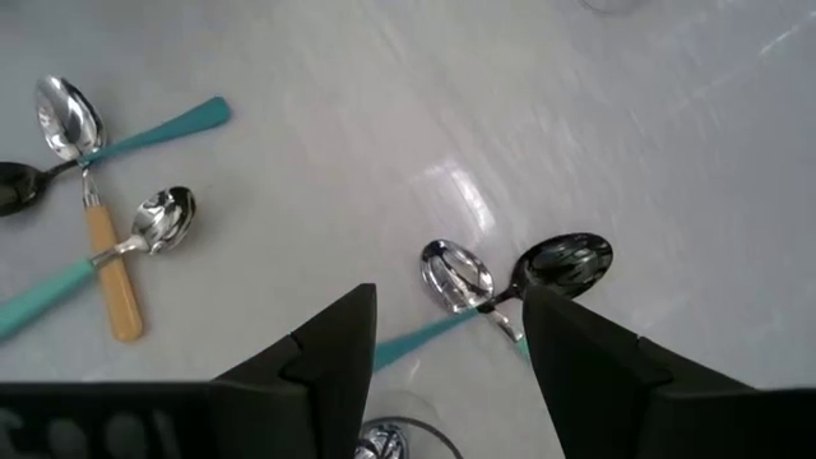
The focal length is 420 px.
is the gripper right of the teal handle at [21, 310]
(yes/no)
Answer:
yes
The silver spoon at [166, 212] within 10 cm of the fingers' ends? (yes/no)
Answer:
no
Looking at this photo, what's the depth of the teal handle at [21, 310], in cm? Just the number.
Answer:
27.0
I'd like to know the vertical offset, gripper frame, from my fingers' line to the teal handle at [21, 310]. Give it in cm.
Answer:
8.7 down
